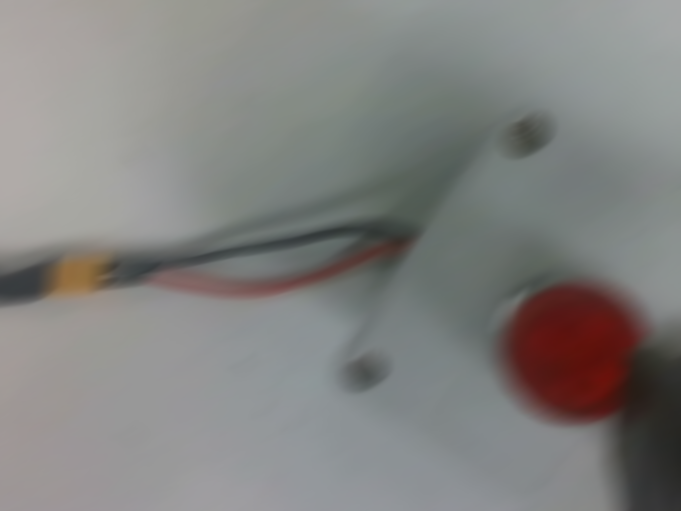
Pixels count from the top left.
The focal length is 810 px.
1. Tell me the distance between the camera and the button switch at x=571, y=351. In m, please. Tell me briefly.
Around 0.149 m.
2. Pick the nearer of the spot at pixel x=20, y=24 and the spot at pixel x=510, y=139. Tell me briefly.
The spot at pixel x=510, y=139 is nearer the lens.
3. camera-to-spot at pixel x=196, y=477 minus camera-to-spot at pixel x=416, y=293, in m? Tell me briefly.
The spot at pixel x=196, y=477 sits 0.086 m further back.
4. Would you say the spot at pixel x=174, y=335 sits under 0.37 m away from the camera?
Yes
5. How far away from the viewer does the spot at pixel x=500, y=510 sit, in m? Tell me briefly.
Maybe 0.240 m.
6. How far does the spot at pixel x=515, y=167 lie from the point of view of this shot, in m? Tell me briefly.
Estimated at 0.162 m.
